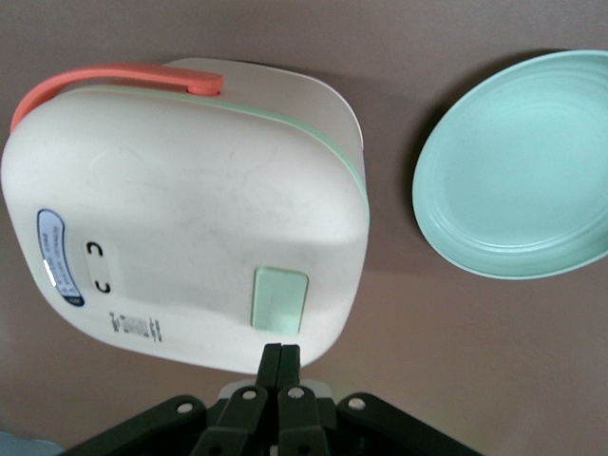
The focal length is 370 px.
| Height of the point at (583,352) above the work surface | 0.0in |
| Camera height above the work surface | 12.5in |
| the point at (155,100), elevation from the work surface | 6.3in |
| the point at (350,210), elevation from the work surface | 6.8in |
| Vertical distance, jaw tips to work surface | 8.6in |
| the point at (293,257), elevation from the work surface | 7.2in |
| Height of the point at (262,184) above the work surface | 7.1in |
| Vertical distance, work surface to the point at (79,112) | 6.7in |
